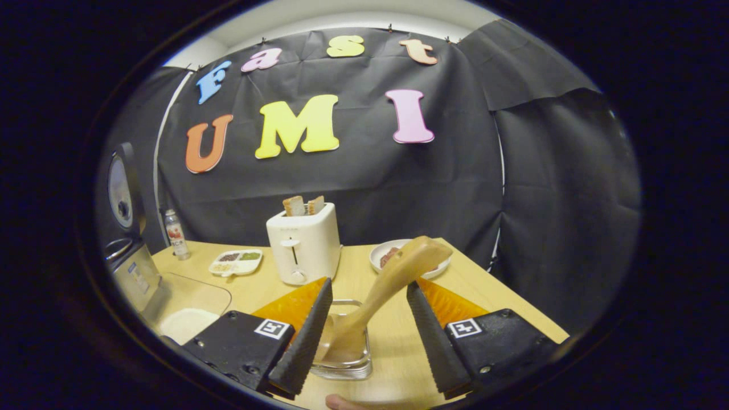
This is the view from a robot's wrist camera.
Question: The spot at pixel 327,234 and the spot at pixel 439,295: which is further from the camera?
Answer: spot at pixel 327,234

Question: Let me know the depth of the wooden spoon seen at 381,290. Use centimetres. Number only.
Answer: 12.0

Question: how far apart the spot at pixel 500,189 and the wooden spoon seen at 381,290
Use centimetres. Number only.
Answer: 87.3

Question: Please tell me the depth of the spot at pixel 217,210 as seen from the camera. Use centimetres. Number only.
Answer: 61.5

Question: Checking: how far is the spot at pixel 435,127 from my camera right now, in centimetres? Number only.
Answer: 65.2

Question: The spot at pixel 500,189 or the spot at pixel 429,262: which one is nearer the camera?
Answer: spot at pixel 429,262

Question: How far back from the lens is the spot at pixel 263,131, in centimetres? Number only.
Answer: 61.3

